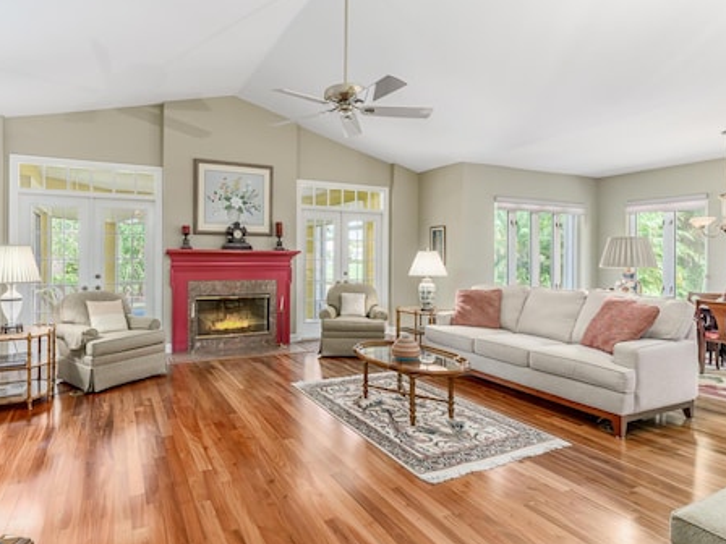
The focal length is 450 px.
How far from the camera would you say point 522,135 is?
5723 millimetres

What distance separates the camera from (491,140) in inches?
232

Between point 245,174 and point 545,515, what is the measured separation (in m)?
4.90

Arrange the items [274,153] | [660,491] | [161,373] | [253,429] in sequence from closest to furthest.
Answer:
[660,491], [253,429], [161,373], [274,153]

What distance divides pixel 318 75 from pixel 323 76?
57mm

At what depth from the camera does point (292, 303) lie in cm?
638

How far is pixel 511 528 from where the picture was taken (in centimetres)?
222

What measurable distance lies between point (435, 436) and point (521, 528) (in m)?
0.97

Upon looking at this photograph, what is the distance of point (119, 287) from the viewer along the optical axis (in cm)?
517

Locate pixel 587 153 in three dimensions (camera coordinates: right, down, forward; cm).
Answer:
(296, -162, 646)

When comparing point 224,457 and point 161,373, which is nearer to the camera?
point 224,457

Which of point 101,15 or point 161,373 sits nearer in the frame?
point 101,15

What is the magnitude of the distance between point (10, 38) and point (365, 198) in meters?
4.88

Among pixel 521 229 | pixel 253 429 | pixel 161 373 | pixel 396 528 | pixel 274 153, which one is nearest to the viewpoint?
pixel 396 528

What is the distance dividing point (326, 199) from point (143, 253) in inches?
106

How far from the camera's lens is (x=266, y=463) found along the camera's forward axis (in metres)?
2.67

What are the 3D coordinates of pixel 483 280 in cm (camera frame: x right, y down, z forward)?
(170, 11, 688)

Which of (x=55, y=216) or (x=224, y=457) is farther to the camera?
(x=55, y=216)

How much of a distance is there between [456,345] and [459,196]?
2.69 m

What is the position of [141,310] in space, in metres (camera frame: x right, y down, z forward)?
(-2.76, 0.47, 5.31)

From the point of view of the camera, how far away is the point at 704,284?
7031 millimetres

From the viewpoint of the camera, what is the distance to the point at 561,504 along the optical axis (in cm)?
246

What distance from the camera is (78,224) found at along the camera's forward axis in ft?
16.1
